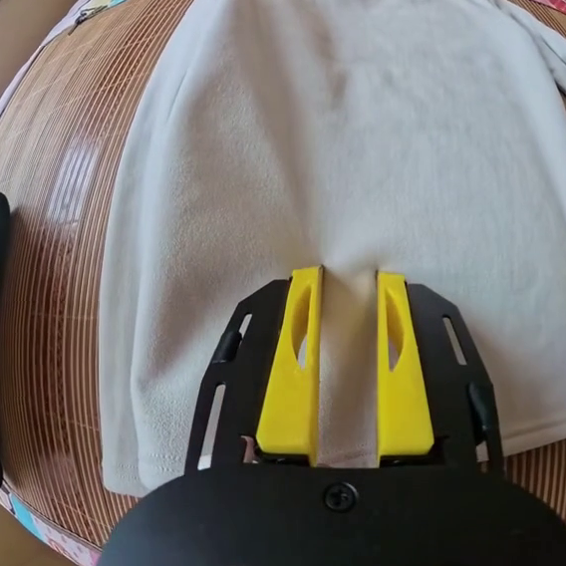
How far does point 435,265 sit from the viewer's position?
5.49 inches

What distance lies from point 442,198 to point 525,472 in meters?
0.184

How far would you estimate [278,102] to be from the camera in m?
0.170

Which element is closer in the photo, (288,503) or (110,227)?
(288,503)

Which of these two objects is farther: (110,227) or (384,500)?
(110,227)

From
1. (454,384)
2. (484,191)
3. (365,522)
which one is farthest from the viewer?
(484,191)

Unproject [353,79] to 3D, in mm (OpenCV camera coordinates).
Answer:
(44, -152, 172)

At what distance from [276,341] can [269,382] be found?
1.6cm

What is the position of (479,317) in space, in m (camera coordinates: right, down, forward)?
(0.110, 0.020, 0.131)

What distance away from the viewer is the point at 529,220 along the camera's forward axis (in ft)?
0.442

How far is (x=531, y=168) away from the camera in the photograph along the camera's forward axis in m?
0.139

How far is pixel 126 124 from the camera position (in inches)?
8.61

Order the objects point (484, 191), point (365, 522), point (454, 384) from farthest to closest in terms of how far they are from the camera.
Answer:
point (484, 191), point (454, 384), point (365, 522)

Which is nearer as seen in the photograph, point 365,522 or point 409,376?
point 365,522

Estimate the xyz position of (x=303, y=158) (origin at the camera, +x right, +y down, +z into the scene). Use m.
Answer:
(0.010, -0.077, 0.165)

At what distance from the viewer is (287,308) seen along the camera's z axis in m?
0.104

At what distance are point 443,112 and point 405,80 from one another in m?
0.042

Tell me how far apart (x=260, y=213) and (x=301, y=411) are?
0.113 metres

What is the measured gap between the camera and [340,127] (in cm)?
16.3

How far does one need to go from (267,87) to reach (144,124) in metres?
0.104

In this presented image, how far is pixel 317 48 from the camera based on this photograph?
184mm

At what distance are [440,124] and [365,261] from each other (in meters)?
0.116

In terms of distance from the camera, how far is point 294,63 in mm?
181
